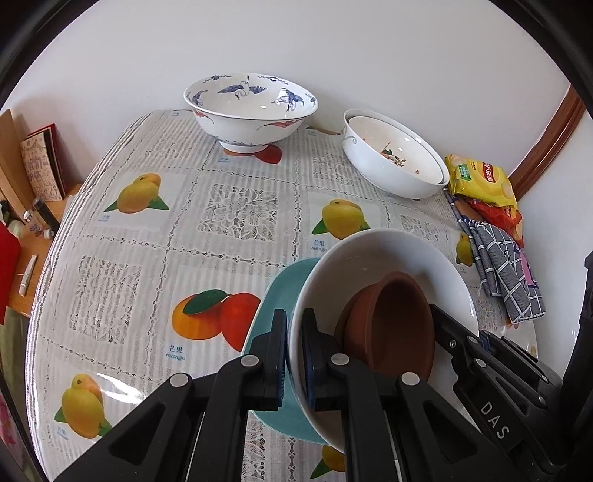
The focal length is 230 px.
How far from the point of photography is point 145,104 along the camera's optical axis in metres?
0.30

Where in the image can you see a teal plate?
(273, 305)

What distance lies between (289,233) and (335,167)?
156 millimetres

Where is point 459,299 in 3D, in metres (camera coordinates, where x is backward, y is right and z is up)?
(-0.118, 0.108, -0.027)

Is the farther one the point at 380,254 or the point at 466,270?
the point at 466,270

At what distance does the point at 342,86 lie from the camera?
0.32 meters

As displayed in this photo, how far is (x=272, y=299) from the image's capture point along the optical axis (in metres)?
0.16

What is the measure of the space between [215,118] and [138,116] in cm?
29.0

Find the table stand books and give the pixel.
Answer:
(41, 163)

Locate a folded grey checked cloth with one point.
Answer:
[508, 274]

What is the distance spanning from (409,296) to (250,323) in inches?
5.04

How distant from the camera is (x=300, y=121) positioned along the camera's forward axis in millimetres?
242

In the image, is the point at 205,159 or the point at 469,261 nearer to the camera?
the point at 205,159

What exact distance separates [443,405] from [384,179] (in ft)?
0.93

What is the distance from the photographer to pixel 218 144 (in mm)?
290

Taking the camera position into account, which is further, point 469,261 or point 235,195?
point 469,261

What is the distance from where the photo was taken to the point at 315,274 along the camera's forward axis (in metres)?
0.10

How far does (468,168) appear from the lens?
0.34 m

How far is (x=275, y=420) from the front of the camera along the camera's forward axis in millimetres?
121

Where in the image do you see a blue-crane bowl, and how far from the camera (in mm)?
(252, 108), 311 mm

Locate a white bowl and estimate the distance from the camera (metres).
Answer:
[389, 252], 0.129 metres

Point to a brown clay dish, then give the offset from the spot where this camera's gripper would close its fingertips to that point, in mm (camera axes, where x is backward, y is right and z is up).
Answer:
(393, 323), offset (3, 62, -5)

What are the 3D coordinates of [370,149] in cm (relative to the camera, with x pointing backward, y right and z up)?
(-25.2, 9.7, 13.6)
